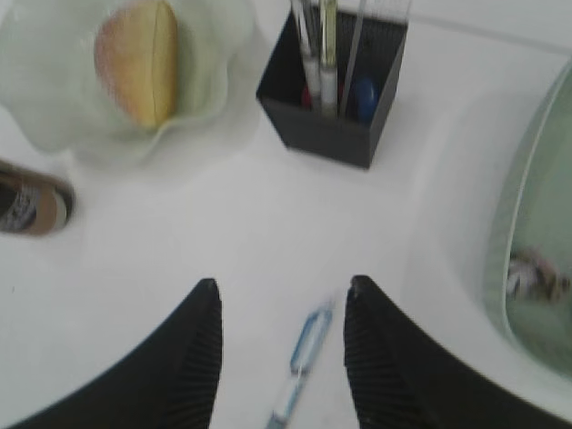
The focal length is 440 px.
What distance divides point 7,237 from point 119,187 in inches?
4.38

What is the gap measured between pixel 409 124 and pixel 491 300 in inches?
5.91

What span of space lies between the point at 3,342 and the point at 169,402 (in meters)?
0.391

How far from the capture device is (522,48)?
346 mm

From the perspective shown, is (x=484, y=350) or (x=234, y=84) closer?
(x=484, y=350)

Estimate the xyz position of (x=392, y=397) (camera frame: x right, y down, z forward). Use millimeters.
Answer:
(19, 32, 80)

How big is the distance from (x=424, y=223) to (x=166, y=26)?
0.256 meters

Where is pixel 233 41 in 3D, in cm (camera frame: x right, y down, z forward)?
(-4.2, -13.9, 35.3)

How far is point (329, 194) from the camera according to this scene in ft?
1.160

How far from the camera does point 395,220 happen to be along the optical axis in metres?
0.341

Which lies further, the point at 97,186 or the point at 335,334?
the point at 97,186

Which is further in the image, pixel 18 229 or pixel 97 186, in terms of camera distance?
pixel 97 186

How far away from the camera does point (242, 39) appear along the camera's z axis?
345 mm

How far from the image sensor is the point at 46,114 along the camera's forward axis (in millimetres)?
372

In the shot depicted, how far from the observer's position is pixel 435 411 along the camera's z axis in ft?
0.211

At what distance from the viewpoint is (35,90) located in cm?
37.9

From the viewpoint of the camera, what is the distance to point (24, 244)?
394 millimetres

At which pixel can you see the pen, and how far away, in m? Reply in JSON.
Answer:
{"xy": [303, 360], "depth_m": 0.331}
